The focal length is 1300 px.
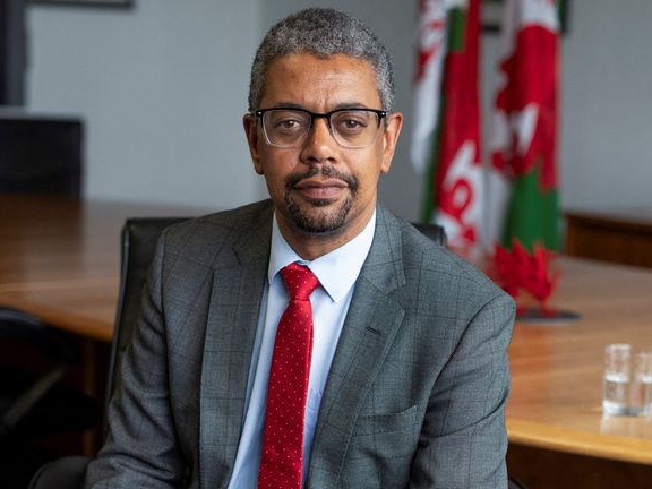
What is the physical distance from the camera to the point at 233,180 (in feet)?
28.4

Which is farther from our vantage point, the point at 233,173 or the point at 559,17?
the point at 233,173

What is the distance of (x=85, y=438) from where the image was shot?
3.47 m

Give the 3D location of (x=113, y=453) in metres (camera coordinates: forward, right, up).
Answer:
(1.92, -0.31, -0.31)

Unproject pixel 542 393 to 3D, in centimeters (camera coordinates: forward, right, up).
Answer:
(220, 37, -25)

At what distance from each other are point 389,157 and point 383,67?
155 millimetres

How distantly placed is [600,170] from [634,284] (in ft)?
10.3

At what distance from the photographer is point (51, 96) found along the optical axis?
7611 millimetres

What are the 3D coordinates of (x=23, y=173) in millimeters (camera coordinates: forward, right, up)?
(5811, -1346, 315)

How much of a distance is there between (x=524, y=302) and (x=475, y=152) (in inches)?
100.0

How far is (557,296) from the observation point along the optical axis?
129 inches

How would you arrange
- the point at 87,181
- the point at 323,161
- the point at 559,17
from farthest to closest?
the point at 87,181 > the point at 559,17 > the point at 323,161

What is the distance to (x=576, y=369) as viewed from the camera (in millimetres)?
2407

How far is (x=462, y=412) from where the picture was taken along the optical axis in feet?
5.69

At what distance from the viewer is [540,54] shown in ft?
17.6

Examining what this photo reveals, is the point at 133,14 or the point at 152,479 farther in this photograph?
the point at 133,14

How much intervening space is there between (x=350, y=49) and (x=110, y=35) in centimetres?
634

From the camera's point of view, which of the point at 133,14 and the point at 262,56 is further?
the point at 133,14

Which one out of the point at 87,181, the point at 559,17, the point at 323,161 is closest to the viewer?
the point at 323,161

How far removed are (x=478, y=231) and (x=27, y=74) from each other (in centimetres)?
316

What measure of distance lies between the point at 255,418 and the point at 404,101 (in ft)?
19.1

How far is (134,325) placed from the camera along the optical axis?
230cm

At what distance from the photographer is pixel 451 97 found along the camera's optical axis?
18.1 feet
